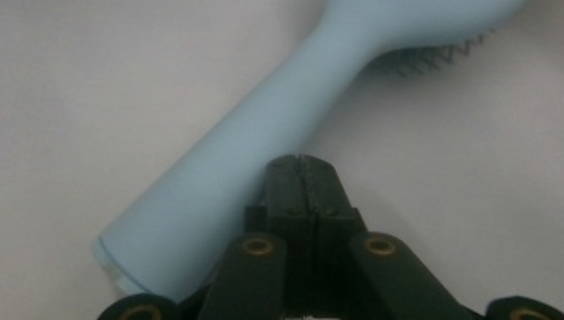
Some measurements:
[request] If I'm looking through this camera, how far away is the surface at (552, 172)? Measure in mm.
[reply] 134 mm
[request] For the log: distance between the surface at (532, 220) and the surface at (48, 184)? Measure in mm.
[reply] 169 mm
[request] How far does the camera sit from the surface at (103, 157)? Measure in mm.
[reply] 134 mm
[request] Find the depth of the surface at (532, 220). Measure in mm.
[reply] 128 mm
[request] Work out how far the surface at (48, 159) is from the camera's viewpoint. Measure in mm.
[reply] 133 mm
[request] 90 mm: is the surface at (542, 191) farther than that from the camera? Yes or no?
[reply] Yes
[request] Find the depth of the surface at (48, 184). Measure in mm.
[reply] 130 mm
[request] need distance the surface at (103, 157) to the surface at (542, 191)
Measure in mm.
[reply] 156 mm
